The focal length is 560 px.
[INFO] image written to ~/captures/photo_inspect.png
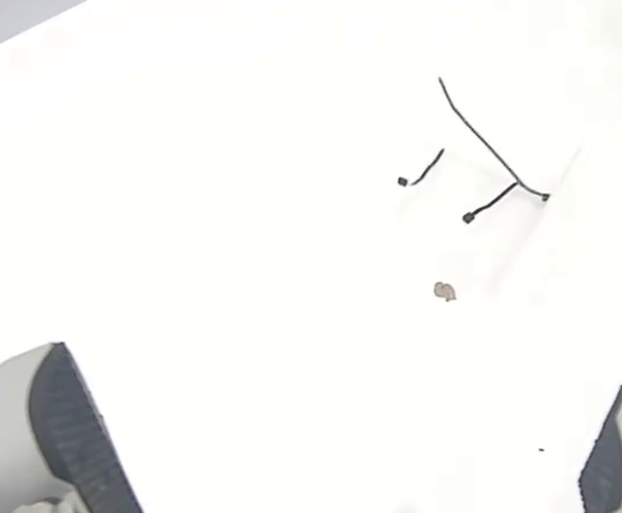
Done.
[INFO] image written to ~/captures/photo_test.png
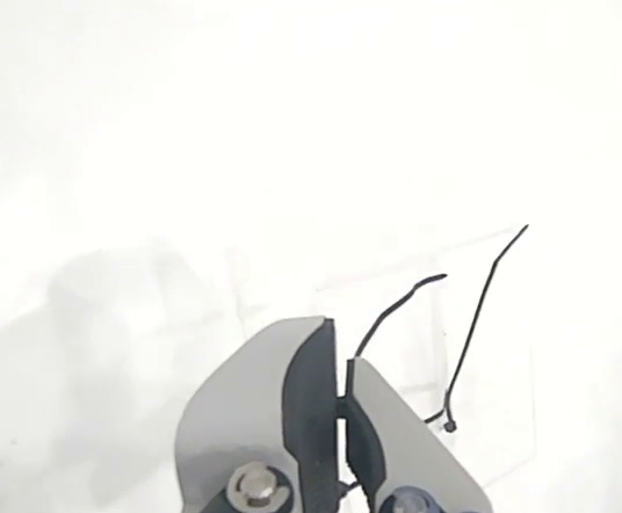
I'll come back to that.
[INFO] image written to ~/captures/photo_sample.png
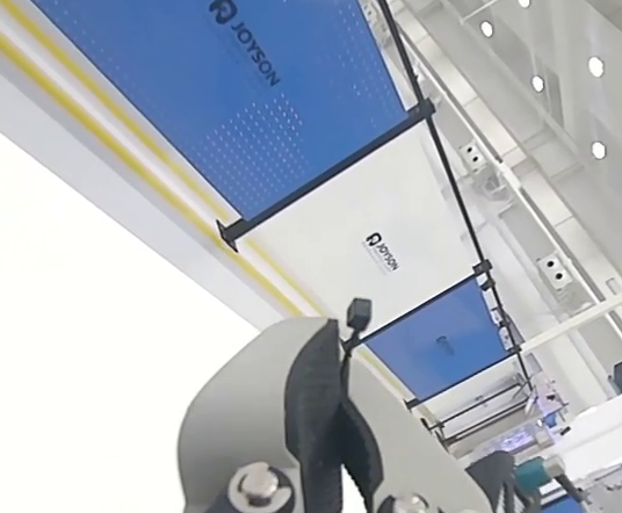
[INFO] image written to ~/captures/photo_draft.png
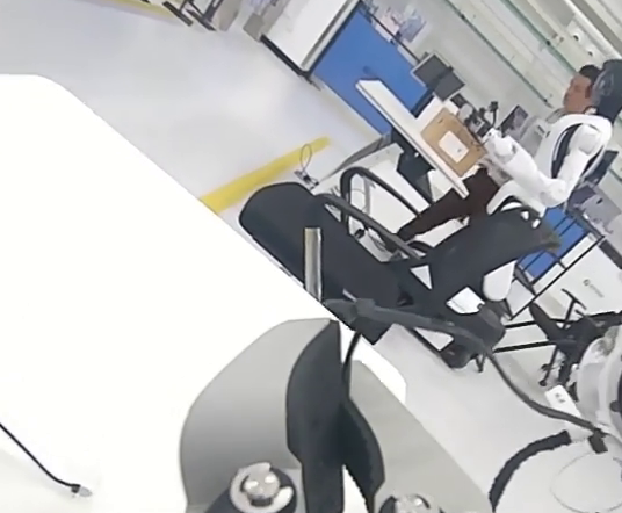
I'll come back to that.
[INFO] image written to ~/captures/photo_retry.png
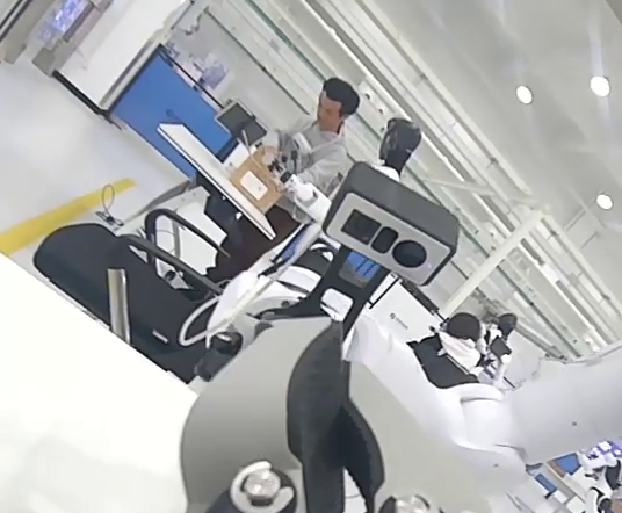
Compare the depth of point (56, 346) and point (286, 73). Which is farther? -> Point (286, 73), I'd say.
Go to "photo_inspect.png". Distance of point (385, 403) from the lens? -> Roughly 0.255 metres from the viewpoint.
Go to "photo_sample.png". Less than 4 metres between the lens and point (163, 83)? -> Yes
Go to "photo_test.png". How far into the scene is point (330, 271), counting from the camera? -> Around 0.203 metres.
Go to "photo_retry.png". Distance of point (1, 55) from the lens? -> Depth: 4.777 metres.
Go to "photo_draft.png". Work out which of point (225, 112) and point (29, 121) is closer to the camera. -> Point (29, 121) is closer to the camera.
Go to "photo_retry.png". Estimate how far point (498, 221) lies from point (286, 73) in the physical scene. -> ~2.800 metres
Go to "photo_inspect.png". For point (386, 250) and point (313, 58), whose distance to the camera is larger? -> Point (313, 58) is the farther one.
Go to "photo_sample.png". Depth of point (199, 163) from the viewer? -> Approximately 2.486 metres.
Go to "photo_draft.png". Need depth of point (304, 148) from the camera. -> I'd estimate 4.431 metres.
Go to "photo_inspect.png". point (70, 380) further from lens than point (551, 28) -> No
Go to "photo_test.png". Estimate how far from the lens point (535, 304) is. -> Looks like 0.270 metres.
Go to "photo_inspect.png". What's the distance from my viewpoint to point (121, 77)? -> 0.406 metres or so.
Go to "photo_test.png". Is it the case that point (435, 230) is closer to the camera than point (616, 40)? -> Yes
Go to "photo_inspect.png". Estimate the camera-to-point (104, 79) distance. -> Somewhere near 0.404 metres.
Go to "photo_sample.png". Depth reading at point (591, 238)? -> About 6.373 metres.
